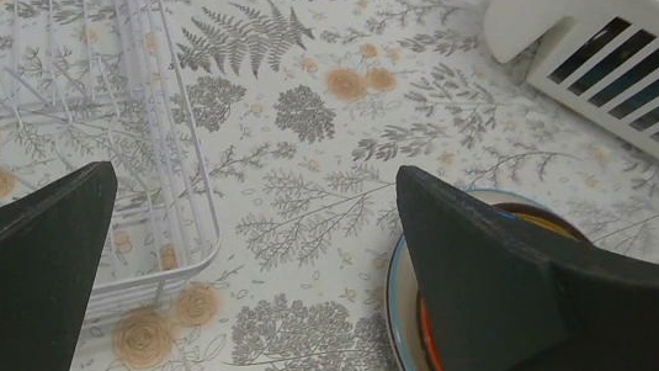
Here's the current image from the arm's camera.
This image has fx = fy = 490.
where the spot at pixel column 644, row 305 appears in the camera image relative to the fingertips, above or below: below
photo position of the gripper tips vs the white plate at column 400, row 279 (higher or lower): higher
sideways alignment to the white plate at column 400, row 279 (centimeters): 10.4 to the right
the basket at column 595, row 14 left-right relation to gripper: right
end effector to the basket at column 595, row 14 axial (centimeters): 25.5
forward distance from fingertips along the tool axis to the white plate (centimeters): 5.1
